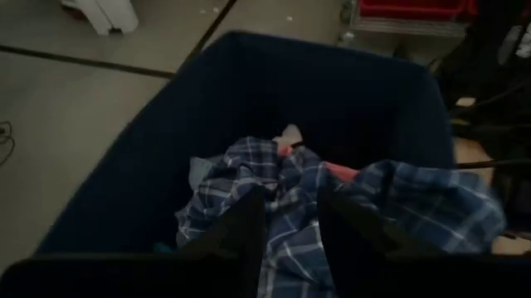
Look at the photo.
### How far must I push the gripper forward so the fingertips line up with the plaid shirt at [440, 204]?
About 0.086 meters.

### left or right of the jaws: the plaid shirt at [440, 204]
Right.

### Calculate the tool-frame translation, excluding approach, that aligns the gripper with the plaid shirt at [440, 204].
Right 0.125 meters and down 0.054 meters.

